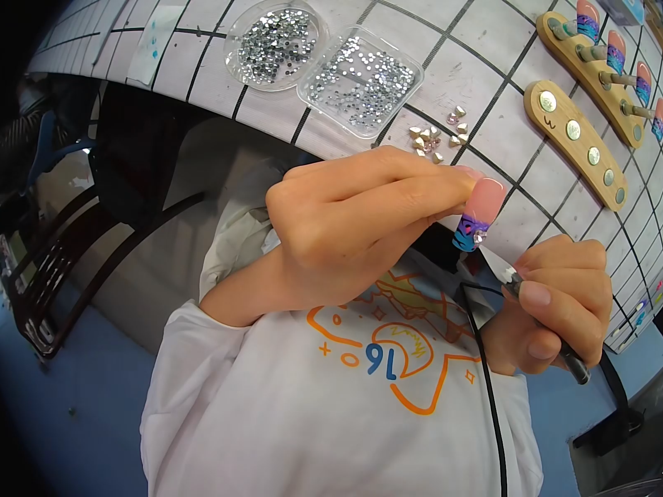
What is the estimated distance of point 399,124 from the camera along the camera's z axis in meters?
0.11

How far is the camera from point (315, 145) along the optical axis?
12.1cm

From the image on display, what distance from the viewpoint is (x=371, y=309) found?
245mm

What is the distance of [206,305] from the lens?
253 mm

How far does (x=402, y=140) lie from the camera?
0.371 feet

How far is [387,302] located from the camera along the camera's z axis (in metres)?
0.26

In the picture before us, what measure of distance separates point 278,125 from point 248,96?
0.03 meters

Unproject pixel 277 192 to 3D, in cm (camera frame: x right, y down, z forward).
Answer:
(-2.0, -2.0, 9.2)

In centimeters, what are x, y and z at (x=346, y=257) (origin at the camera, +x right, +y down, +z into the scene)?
(0.5, 0.3, 8.5)

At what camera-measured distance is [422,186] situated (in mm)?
81

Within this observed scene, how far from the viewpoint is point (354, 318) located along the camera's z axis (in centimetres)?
22.5

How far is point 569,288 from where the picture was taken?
6.0 centimetres

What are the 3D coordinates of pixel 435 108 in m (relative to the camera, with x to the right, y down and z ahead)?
(0.048, -0.069, 0.102)
